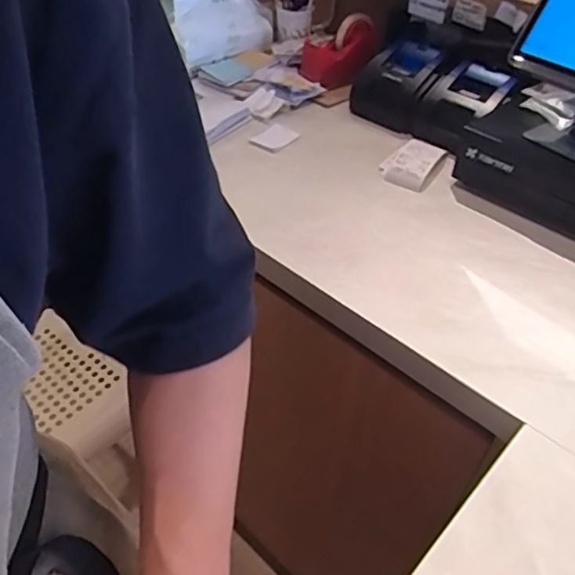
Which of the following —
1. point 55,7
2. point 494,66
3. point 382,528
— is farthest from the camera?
point 494,66

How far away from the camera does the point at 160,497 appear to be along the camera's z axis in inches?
12.92

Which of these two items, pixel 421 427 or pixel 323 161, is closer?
pixel 421 427

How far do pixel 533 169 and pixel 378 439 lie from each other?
41.9 cm

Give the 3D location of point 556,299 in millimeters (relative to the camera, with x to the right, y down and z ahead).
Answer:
(319, 14, 658)

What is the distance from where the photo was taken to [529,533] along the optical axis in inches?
17.73

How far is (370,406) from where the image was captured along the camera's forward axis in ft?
2.225

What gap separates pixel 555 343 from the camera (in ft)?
1.999

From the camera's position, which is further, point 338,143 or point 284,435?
point 338,143

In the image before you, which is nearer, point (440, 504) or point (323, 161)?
point (440, 504)

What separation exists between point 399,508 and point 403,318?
0.840 feet

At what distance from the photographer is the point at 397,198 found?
81.5 centimetres

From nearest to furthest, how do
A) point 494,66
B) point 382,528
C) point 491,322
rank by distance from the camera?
1. point 491,322
2. point 382,528
3. point 494,66

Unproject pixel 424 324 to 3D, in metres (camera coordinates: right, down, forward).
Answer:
(0.151, 0.041, 0.609)

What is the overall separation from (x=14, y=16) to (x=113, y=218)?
0.101m

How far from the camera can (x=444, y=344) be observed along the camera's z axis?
1.923ft

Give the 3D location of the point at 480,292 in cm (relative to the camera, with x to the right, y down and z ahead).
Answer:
(23.0, 0.6, 66.0)

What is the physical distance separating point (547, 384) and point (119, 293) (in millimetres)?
456

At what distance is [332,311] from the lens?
0.655 metres

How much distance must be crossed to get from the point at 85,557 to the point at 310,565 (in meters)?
0.531

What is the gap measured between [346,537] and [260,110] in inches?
27.51

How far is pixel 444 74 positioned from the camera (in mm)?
958

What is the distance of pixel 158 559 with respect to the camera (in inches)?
12.72
